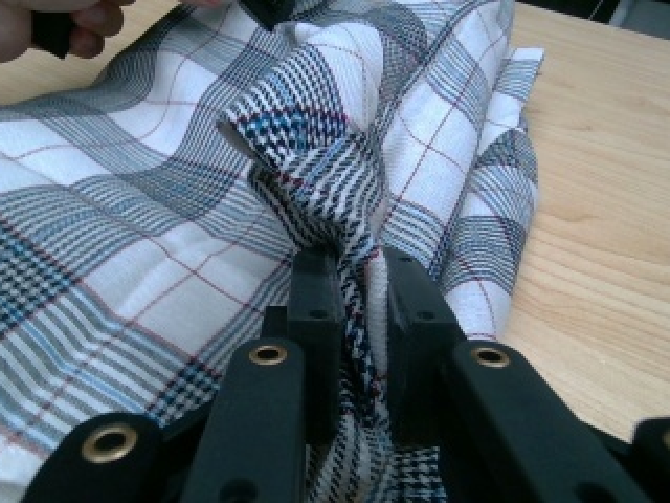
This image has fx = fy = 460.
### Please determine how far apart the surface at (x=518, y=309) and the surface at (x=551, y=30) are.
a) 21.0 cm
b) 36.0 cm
b

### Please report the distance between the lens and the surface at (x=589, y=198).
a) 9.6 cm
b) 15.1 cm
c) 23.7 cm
c

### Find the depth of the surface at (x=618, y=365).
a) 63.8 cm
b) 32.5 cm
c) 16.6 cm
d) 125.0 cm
c

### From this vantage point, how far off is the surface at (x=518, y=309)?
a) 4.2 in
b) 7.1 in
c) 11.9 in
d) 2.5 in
b

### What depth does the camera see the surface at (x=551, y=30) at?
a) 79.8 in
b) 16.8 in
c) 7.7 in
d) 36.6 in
b

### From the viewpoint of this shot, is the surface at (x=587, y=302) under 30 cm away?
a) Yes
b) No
a

